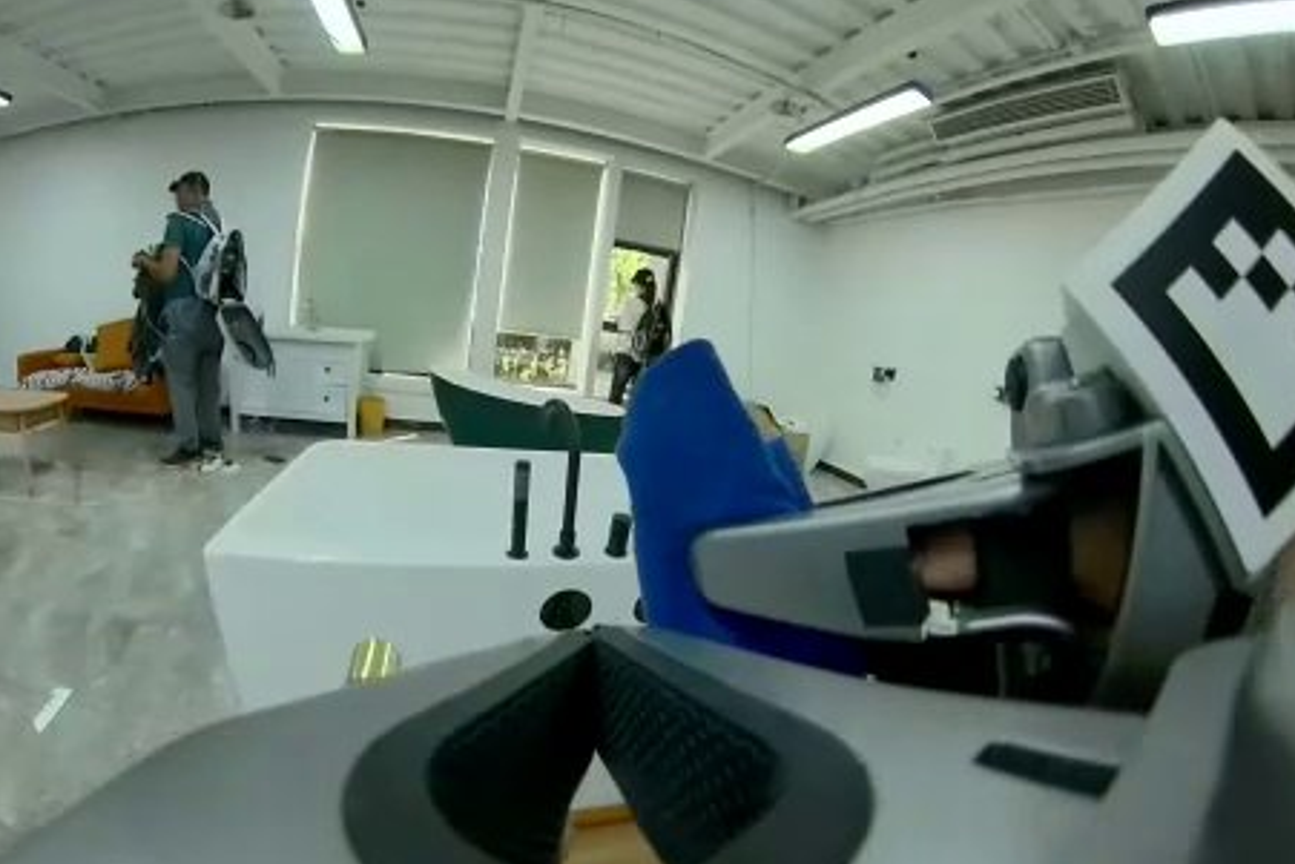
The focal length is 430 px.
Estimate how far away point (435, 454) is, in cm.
132.4
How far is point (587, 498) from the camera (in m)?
1.147
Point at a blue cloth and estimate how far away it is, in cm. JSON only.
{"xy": [696, 460], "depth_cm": 14.2}
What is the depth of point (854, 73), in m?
1.891
